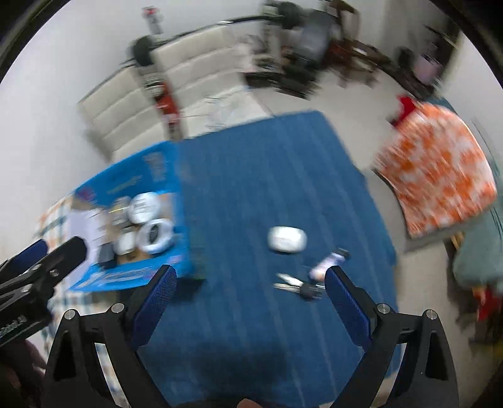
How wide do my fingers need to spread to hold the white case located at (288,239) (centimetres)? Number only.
5.0

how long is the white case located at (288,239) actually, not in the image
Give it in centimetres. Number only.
7.6

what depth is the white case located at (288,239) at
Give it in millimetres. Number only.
348

